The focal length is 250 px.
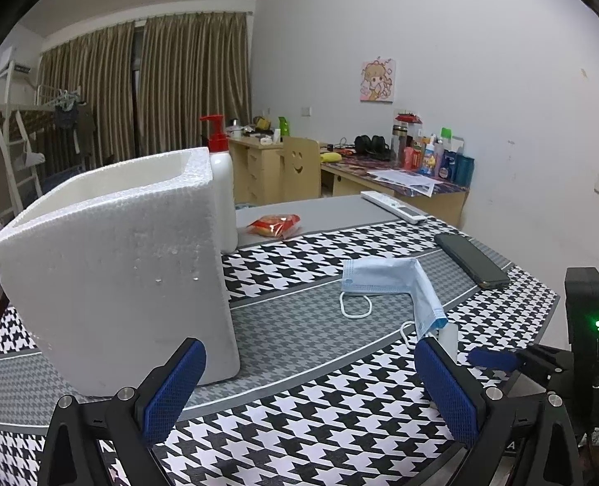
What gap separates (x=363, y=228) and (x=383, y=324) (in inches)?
9.65

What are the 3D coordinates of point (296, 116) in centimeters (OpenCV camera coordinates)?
(-4.0, -126.6, 231.9)

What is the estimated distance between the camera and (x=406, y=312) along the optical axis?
0.26 meters

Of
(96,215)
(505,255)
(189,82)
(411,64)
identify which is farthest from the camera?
(189,82)

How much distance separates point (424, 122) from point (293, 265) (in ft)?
4.11

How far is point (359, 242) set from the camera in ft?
1.36

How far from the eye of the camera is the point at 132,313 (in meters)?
0.12

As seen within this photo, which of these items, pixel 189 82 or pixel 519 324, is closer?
pixel 519 324

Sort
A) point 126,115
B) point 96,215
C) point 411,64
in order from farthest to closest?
point 126,115 → point 411,64 → point 96,215

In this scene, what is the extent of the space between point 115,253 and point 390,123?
62.41 inches

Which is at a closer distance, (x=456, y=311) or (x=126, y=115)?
(x=456, y=311)

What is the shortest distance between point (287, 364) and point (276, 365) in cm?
1.0

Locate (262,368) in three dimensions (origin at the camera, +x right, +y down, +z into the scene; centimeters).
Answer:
(-3.3, 10.7, 19.9)

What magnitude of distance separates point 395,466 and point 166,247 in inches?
8.02

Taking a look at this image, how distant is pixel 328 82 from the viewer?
69.08 inches

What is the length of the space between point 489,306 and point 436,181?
824 millimetres

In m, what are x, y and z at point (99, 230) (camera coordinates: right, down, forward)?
(-0.100, -0.009, 0.098)

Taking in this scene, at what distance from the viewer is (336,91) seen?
170.7 centimetres

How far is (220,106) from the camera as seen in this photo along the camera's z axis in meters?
3.19

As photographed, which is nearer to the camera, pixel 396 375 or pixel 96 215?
pixel 96 215

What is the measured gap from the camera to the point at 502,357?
0.527ft

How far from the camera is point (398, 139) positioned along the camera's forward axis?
44.83 inches

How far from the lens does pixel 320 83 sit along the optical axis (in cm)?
184.3
